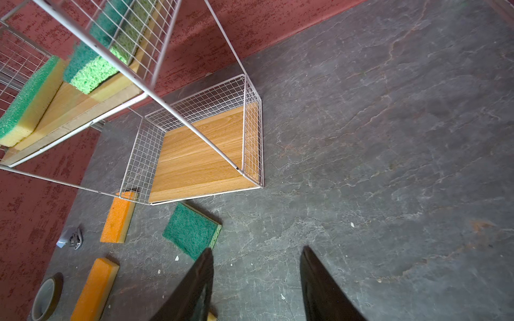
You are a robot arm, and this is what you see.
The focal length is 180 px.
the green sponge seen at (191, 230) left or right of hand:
left
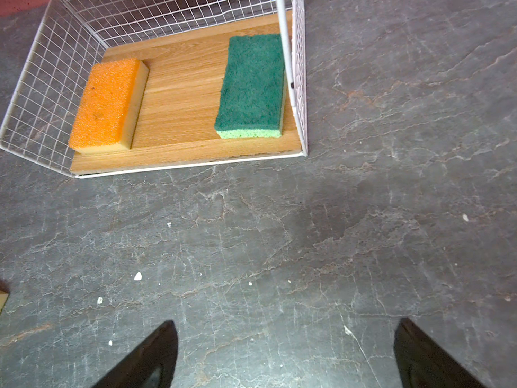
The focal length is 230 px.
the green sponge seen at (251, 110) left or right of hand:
left
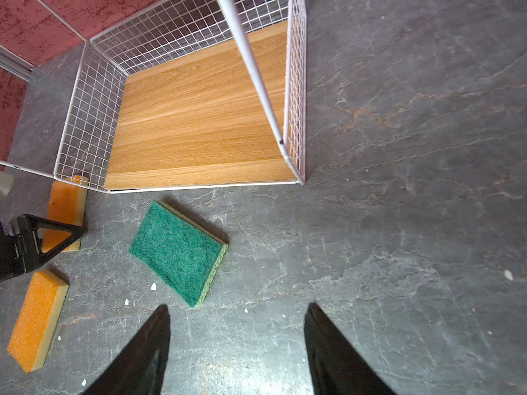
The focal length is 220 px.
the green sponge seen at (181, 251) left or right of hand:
left
